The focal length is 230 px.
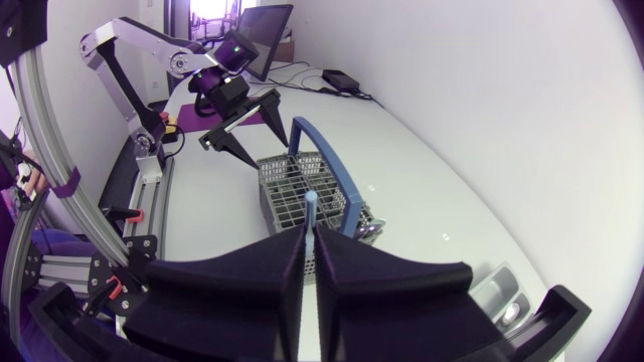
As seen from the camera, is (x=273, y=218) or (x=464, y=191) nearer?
(x=273, y=218)

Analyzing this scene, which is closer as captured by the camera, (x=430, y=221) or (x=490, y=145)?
(x=430, y=221)

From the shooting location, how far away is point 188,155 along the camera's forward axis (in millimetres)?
594

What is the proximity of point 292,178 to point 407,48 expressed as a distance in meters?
0.810

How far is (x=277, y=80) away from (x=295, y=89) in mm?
155

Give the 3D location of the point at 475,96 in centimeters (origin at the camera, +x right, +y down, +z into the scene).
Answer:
(53.1, -24.0, 58.1)

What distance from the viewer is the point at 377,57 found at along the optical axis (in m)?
1.015

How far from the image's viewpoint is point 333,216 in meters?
0.339

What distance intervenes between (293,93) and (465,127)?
0.759 metres

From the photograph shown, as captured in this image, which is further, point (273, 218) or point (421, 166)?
point (421, 166)

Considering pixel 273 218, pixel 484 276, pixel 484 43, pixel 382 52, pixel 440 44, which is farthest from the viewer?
pixel 382 52

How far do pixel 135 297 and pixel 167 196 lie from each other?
261 millimetres

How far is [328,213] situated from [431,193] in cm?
40.5

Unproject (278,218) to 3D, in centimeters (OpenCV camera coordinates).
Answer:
(-5.0, 7.2, 32.5)

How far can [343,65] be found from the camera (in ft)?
4.376

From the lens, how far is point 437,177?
662mm

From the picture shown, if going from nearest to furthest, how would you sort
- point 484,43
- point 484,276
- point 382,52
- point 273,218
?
point 273,218 → point 484,276 → point 484,43 → point 382,52

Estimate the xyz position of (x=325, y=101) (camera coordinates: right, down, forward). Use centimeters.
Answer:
(5.8, -31.2, 100.9)

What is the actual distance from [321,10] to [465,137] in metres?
1.460

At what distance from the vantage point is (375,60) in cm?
103.7

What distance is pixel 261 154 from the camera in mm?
638

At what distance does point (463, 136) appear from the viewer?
2.169 ft

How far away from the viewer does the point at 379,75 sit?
1.035 metres
